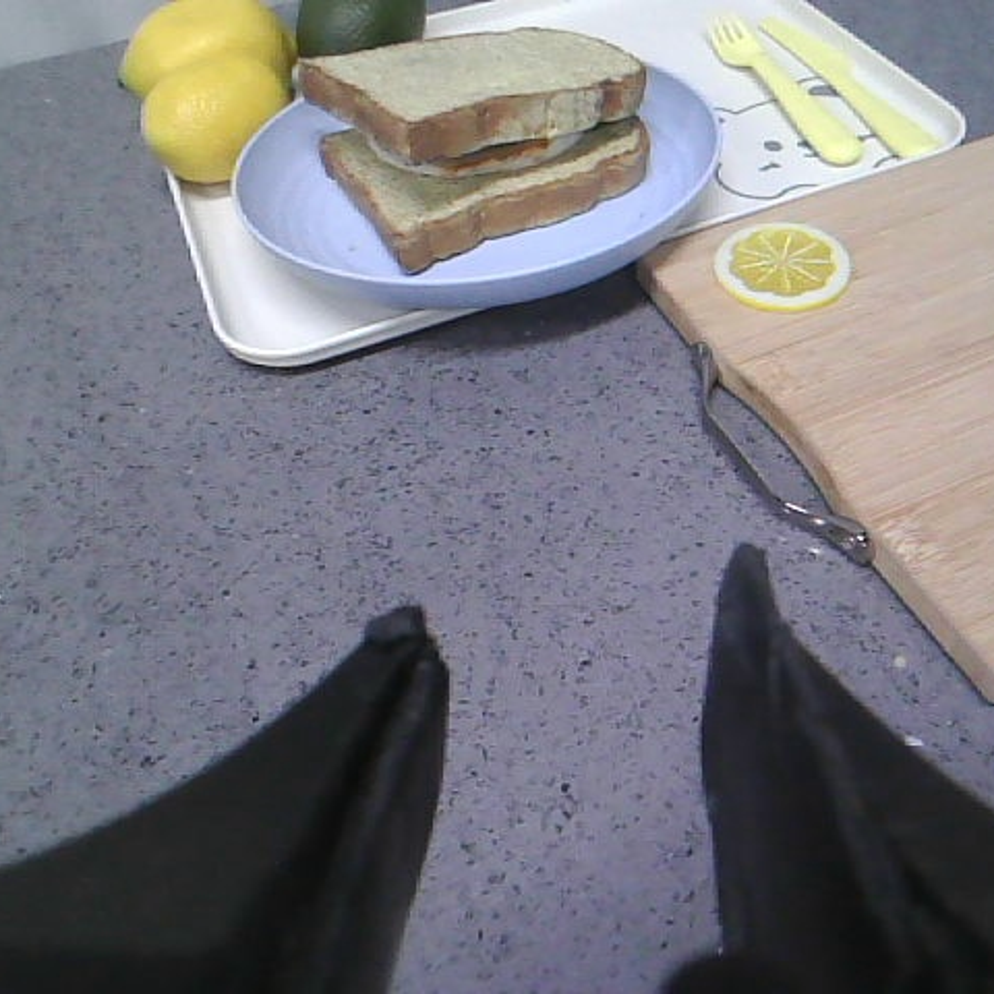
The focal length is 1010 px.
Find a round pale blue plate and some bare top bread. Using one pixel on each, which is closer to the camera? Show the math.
Round pale blue plate: pixel (303, 218), depth ≈ 48.8 cm
Bare top bread: pixel (435, 98), depth ≈ 42.4 cm
Compare the depths: 42.4 < 48.8
Closer: bare top bread
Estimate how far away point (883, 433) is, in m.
0.365
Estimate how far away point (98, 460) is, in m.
0.397
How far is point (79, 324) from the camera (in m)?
0.455
